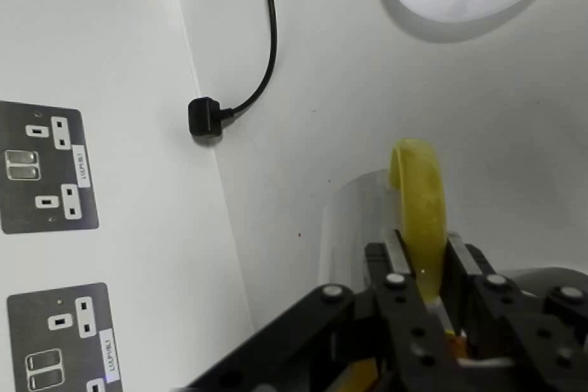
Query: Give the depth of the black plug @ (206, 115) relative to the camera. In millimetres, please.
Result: 558 mm
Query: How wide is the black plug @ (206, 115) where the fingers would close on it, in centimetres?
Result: 4.8 cm
